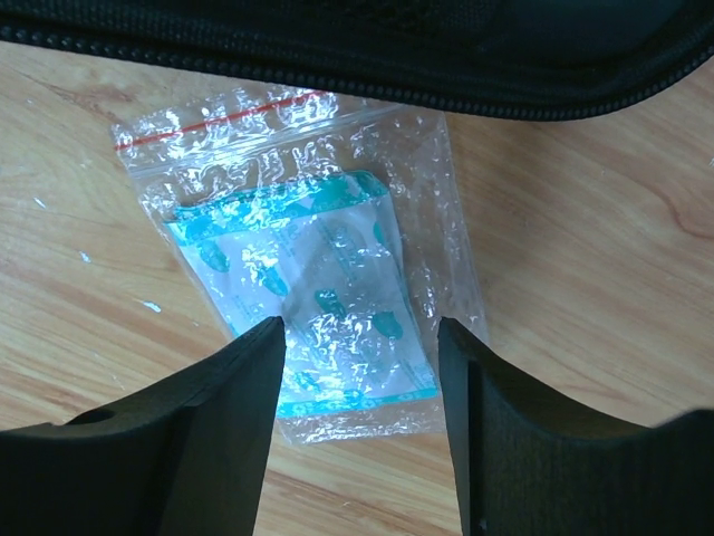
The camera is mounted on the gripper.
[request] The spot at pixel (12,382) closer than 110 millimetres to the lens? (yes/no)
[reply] No.
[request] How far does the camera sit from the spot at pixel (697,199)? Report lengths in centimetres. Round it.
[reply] Seen from the camera, the spot at pixel (697,199) lies at a depth of 12 centimetres.
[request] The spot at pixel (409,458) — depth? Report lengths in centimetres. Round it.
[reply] The range from the camera to the spot at pixel (409,458) is 20 centimetres.
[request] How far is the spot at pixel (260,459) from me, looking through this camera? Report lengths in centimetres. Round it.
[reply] The estimated depth of the spot at pixel (260,459) from the camera is 12 centimetres.
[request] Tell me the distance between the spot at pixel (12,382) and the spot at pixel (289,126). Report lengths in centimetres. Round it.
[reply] From the spot at pixel (12,382) to the spot at pixel (289,126) it is 17 centimetres.
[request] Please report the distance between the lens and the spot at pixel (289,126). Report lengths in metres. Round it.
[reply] The range from the camera to the spot at pixel (289,126) is 0.12 metres.
